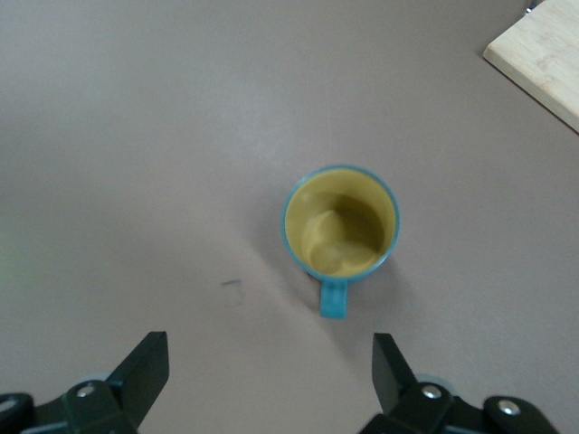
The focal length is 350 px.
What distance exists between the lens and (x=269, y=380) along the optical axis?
31.0 centimetres

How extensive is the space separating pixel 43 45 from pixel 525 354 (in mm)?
639

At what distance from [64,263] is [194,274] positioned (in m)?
0.14

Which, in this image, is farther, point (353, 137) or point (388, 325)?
point (353, 137)

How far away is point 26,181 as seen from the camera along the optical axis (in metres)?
0.40

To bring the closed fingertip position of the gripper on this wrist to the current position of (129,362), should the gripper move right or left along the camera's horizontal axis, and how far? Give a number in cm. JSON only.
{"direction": "left", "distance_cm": 4.7}

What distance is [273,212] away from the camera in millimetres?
352

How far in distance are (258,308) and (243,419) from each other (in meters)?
0.09

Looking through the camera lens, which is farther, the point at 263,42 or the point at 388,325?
the point at 263,42

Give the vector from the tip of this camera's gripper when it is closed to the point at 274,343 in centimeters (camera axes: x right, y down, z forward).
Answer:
(-0.6, 4.9, 15.4)

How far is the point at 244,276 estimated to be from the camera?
338mm

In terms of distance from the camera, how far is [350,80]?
382 mm

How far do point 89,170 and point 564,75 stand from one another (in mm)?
501

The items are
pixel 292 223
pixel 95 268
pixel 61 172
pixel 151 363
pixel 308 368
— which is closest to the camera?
pixel 151 363

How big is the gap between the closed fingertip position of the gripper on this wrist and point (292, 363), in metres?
0.16

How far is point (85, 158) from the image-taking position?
1.301 feet

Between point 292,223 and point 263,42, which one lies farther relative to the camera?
point 263,42

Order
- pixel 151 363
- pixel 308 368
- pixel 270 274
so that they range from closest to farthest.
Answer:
pixel 151 363 < pixel 308 368 < pixel 270 274

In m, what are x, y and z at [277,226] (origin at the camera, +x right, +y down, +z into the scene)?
(-0.015, 0.006, 0.348)

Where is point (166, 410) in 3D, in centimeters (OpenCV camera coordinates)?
(-11.4, 17.1, 31.3)

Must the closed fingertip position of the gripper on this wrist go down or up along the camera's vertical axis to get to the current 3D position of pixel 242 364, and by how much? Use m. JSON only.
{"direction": "down", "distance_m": 0.068}

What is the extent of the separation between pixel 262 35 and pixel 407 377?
40.9 cm

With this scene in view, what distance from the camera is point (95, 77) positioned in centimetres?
42.7

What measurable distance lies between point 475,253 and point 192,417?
29.4 centimetres

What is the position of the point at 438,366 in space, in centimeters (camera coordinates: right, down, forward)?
(12.4, 12.4, 29.6)

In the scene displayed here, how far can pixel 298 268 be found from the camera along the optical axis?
0.33 meters

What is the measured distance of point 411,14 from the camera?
395mm
